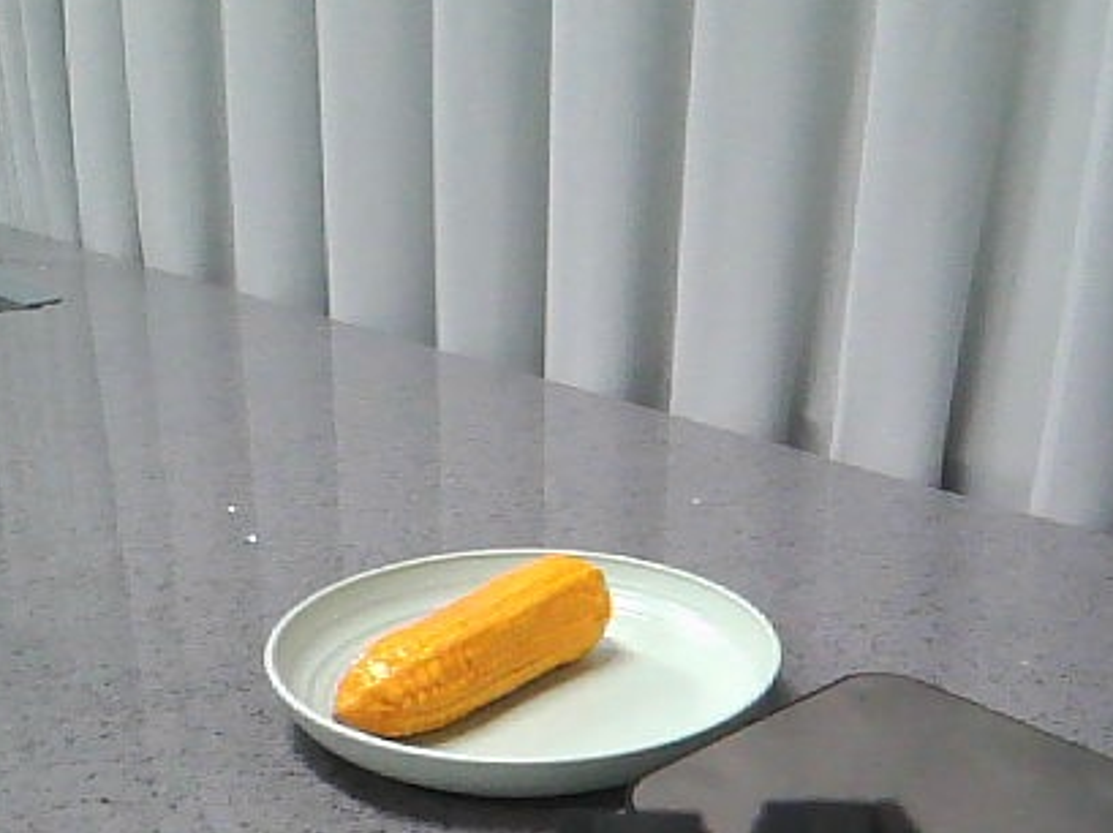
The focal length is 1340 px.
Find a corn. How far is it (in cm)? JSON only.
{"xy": [431, 671], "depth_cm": 48.9}
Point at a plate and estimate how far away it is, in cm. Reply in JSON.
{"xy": [687, 657], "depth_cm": 57.0}
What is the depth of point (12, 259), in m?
1.361
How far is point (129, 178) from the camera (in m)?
1.366
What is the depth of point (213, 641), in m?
0.580
